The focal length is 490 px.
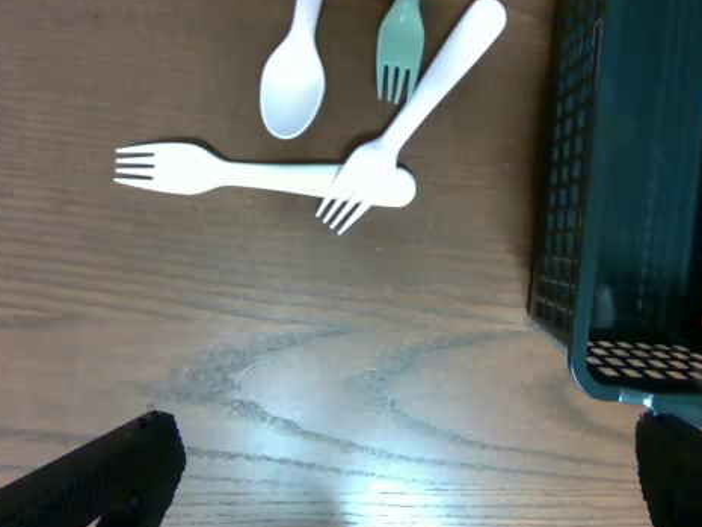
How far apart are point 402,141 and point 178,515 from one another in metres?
0.247

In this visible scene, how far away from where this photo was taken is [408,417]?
0.946 feet

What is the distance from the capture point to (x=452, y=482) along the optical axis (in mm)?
292

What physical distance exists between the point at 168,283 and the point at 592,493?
287 millimetres

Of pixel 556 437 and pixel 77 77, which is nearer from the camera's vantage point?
pixel 77 77

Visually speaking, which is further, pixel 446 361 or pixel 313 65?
pixel 446 361

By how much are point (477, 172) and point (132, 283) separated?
0.202m

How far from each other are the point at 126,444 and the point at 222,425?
8.47 inches

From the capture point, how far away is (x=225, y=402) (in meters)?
0.284

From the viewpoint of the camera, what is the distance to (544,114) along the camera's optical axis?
0.279 metres

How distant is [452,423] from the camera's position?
28.9cm

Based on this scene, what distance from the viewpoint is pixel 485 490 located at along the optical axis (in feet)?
0.960

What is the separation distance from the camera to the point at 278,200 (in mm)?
278

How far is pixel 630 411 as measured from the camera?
29.2 cm

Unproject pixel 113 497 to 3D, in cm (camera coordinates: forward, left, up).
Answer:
(7.9, 3.6, -3.6)

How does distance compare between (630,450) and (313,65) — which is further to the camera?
(630,450)

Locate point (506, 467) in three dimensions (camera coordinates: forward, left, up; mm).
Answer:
(292, -96, -126)

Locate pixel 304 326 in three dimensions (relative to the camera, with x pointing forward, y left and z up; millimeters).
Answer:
(283, 26, -36)

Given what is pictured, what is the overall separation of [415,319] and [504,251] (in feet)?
0.218

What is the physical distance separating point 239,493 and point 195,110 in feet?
0.706

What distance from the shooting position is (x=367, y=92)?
0.903ft
